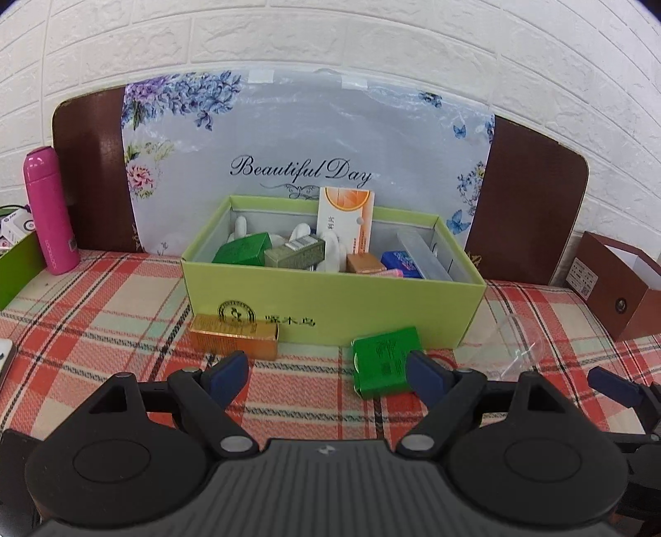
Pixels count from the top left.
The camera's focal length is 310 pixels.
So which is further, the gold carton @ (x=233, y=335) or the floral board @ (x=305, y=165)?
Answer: The floral board.
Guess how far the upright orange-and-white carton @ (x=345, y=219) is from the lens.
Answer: 359 mm.
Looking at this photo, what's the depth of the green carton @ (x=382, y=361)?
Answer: 258 mm.
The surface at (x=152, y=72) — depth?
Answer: 285 mm.
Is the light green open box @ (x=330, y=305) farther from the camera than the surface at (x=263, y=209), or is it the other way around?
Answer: The surface at (x=263, y=209).
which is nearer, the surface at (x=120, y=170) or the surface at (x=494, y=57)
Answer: The surface at (x=494, y=57).
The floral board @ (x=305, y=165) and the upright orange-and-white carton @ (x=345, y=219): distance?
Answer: 81 mm.
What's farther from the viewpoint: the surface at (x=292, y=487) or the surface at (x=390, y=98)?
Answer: The surface at (x=390, y=98).
